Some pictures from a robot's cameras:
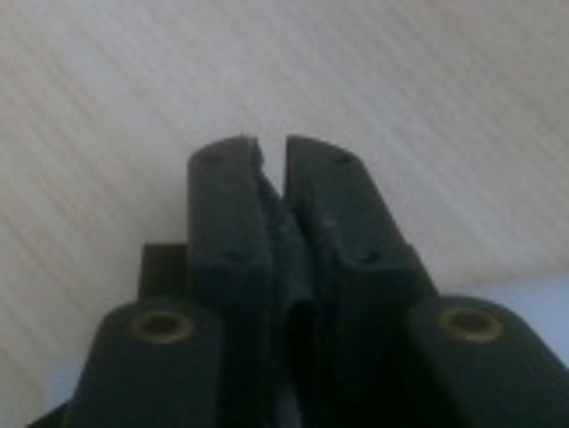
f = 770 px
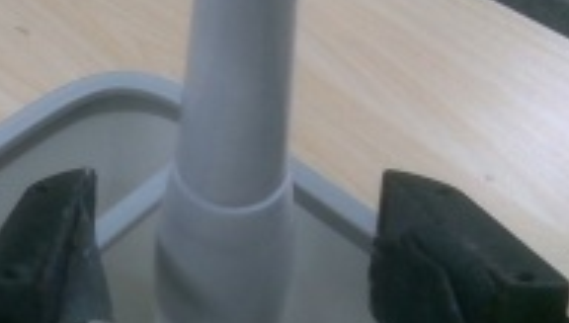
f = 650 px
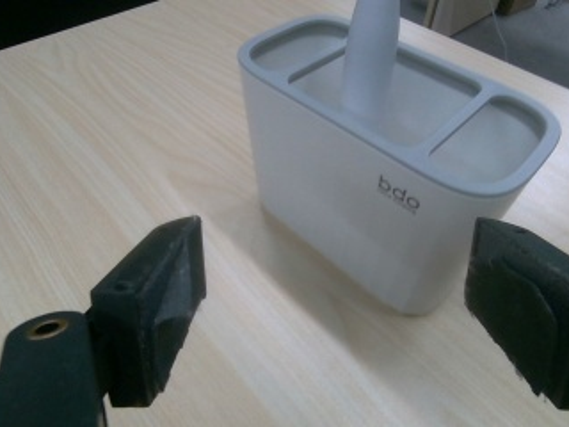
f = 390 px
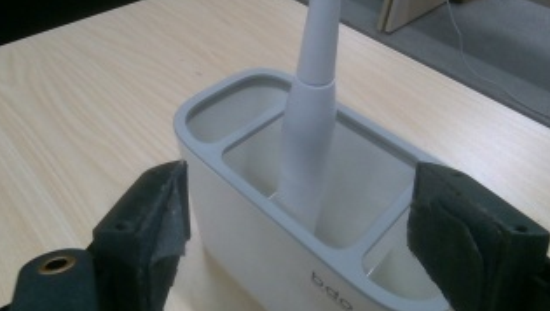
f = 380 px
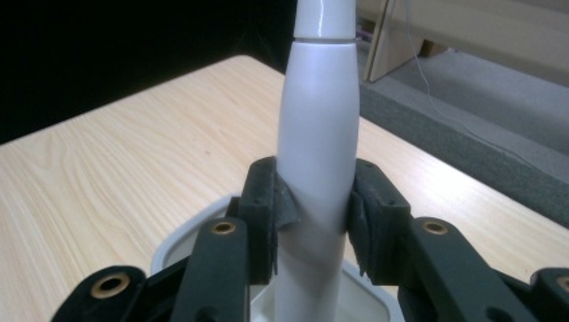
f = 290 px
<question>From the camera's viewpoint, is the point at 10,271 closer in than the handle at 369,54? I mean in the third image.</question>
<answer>Nope</answer>
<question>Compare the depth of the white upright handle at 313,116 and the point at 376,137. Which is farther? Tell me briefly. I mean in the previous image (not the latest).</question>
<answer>The point at 376,137 sits farther back.</answer>
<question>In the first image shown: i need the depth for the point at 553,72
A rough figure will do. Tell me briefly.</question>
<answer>I'd say 5 inches.</answer>
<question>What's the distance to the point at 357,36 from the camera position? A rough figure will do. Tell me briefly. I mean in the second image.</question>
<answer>Estimated at 13 inches.</answer>
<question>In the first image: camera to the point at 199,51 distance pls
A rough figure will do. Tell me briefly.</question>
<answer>Looks like 5 inches.</answer>
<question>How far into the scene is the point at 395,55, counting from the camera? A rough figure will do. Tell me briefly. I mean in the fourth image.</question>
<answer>17 inches, roughly.</answer>
